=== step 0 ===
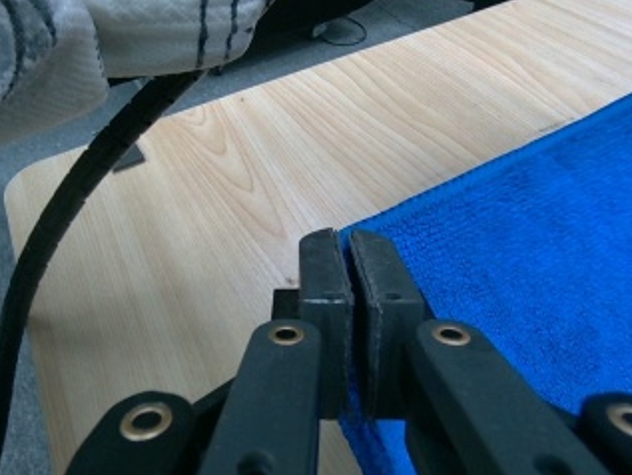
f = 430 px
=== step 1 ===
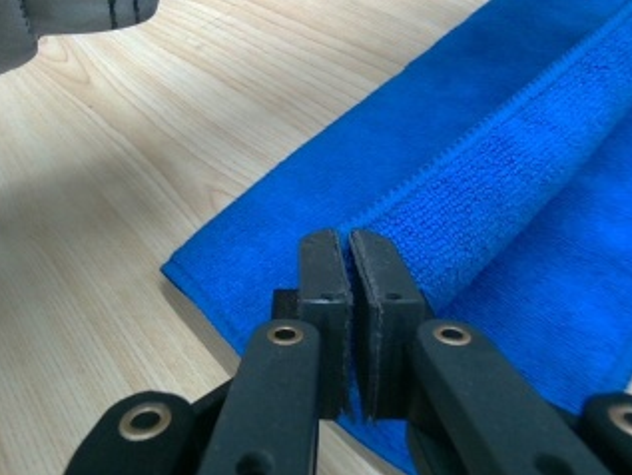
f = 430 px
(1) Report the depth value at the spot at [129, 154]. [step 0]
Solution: 27.0 cm
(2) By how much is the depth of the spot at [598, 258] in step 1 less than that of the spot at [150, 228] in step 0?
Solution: 7.3 cm
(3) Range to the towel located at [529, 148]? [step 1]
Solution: 14.3 cm
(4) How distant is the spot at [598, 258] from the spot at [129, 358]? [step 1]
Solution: 17.8 cm
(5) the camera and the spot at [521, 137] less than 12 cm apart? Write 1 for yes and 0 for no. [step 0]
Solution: 0
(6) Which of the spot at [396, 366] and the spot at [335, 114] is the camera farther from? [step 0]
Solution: The spot at [335, 114]
